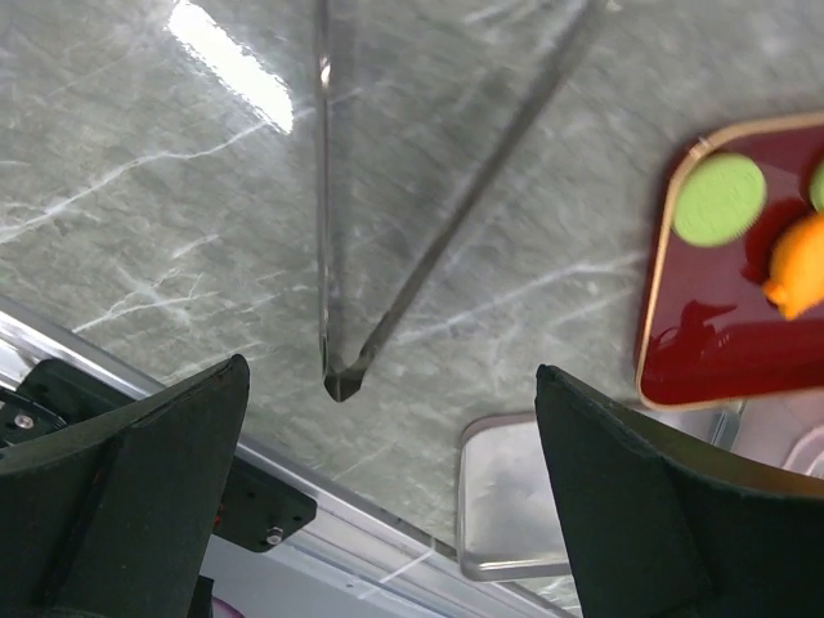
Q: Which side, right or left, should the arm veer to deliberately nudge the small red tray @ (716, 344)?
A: right
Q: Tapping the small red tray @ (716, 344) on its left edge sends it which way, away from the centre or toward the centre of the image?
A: away from the centre
